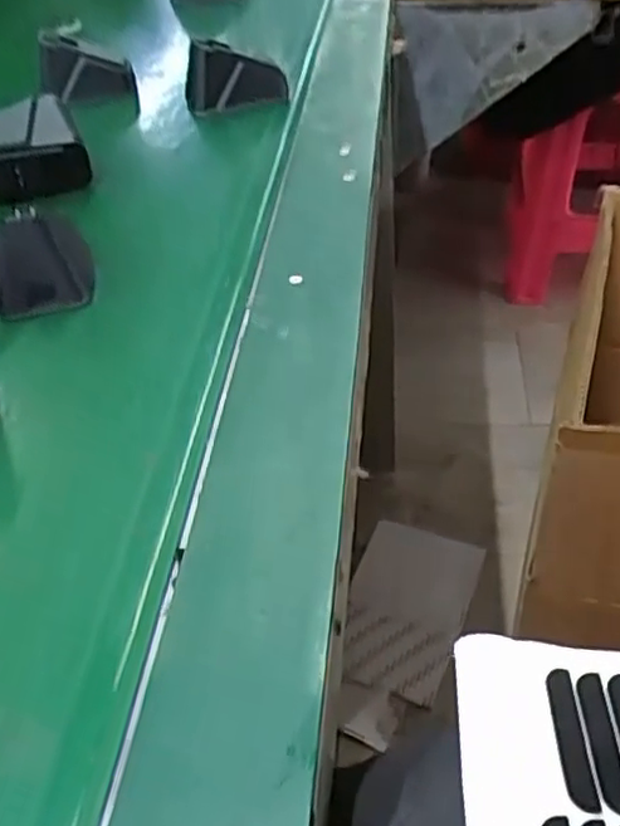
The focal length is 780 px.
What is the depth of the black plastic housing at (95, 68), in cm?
58.6
